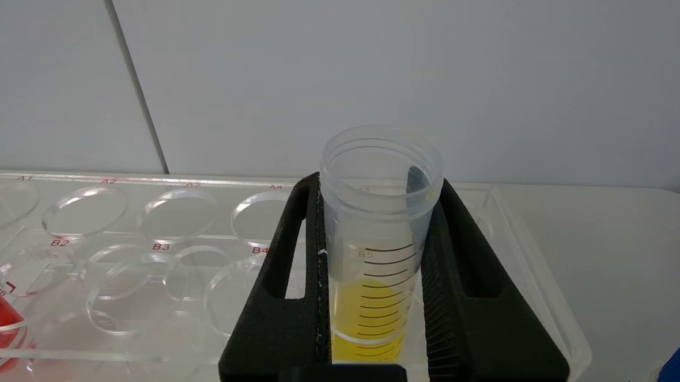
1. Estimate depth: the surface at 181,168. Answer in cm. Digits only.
28.3
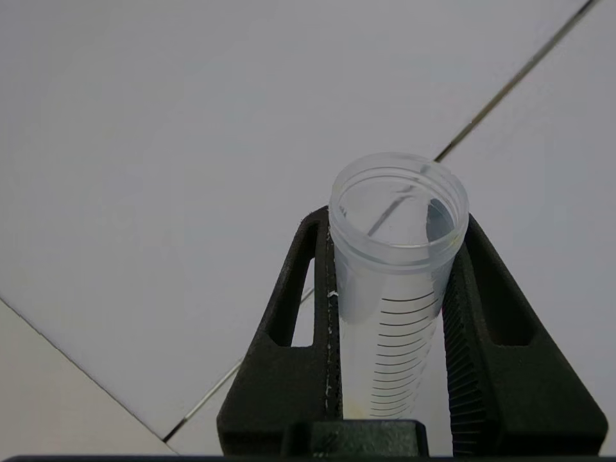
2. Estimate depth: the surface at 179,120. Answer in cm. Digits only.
29.3
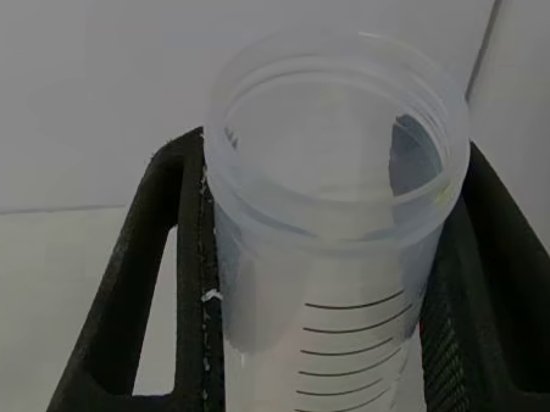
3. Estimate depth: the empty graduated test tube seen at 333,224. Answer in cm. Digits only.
9.8
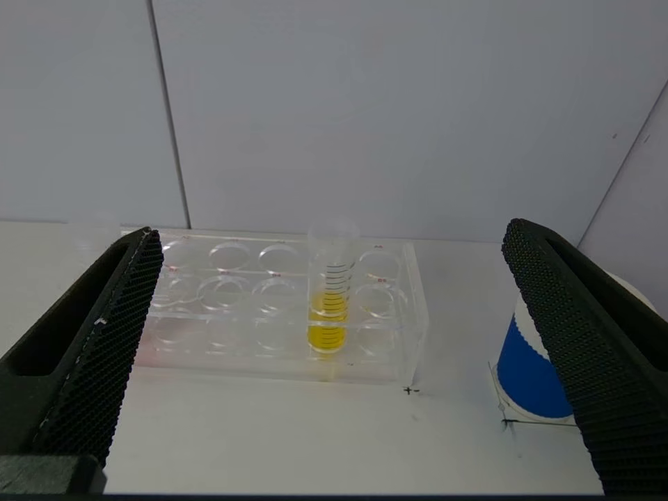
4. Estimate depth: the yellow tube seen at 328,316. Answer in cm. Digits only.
29.0
